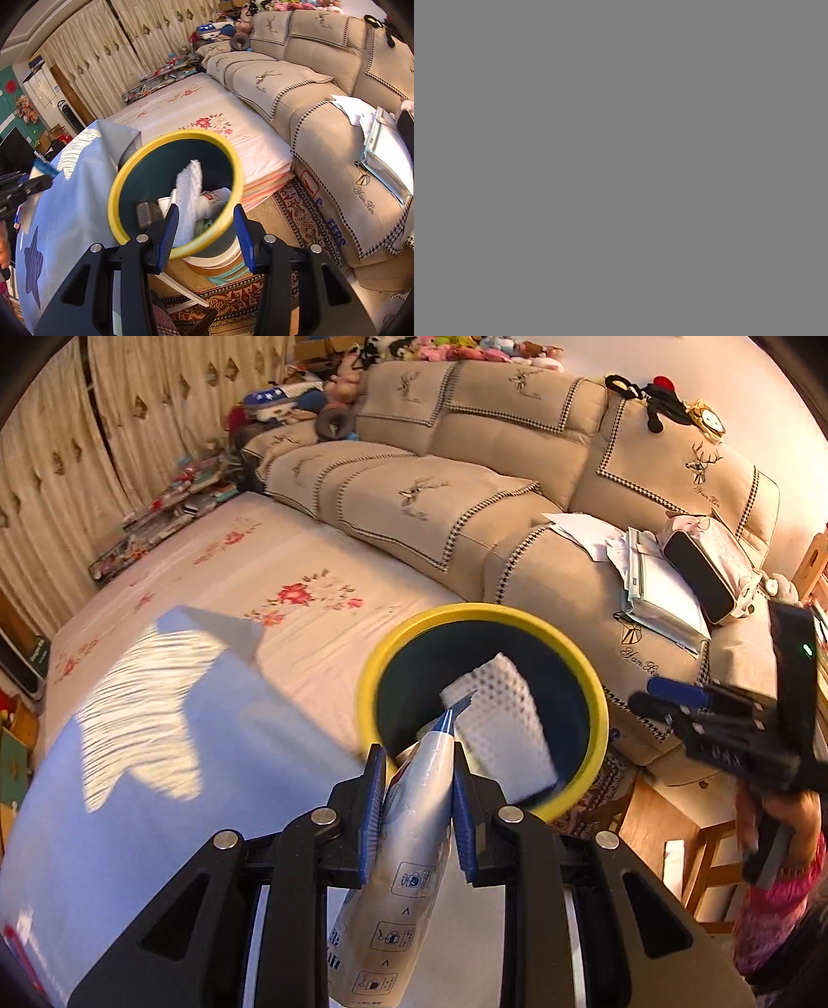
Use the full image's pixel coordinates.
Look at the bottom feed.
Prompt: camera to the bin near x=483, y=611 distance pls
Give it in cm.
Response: 34 cm

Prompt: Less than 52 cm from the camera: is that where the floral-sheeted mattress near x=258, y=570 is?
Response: no

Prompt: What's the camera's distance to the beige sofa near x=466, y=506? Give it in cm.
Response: 86 cm

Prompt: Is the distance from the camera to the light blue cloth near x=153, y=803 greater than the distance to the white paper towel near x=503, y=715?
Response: no

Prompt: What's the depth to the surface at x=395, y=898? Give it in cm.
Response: 7 cm

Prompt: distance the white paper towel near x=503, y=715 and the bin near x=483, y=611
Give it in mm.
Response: 114 mm

